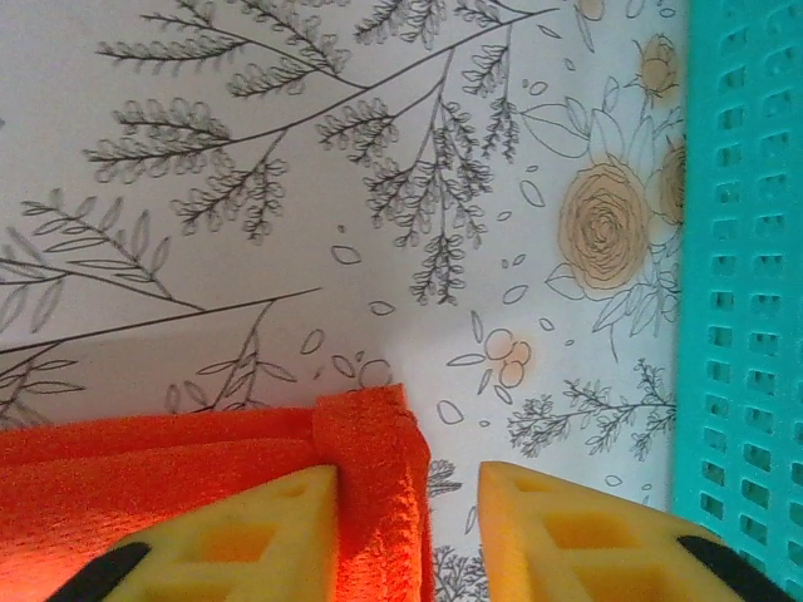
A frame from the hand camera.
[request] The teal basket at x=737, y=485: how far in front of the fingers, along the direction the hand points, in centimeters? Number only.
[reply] 3.6
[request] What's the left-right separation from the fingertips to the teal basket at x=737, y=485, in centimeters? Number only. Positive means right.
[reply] 9.7
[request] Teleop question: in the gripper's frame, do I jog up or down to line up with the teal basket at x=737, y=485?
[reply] down
